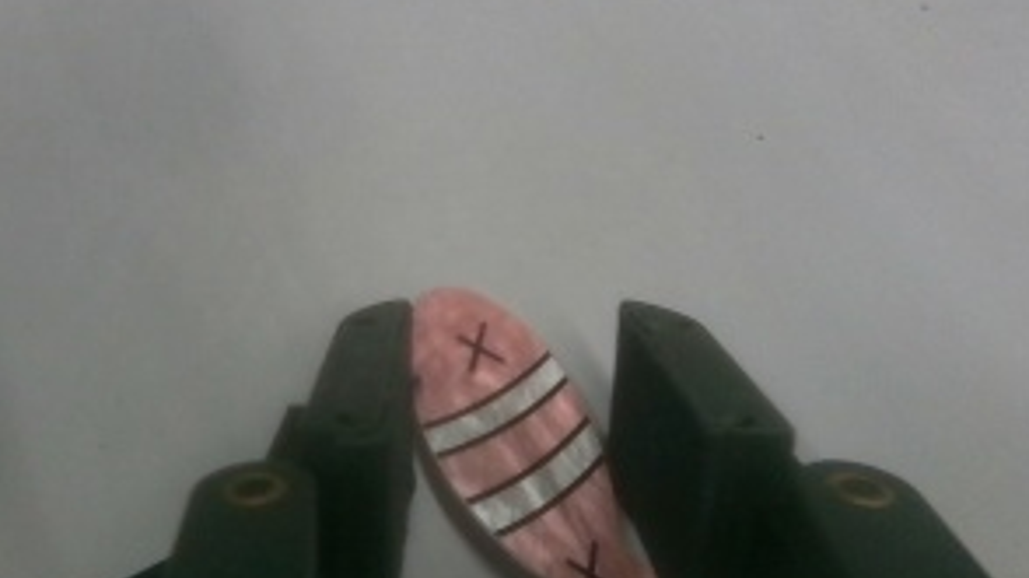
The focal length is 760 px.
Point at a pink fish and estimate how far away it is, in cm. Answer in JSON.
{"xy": [512, 439], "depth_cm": 10.7}
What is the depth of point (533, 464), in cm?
10.5
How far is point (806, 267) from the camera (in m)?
0.12
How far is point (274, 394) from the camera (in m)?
0.12
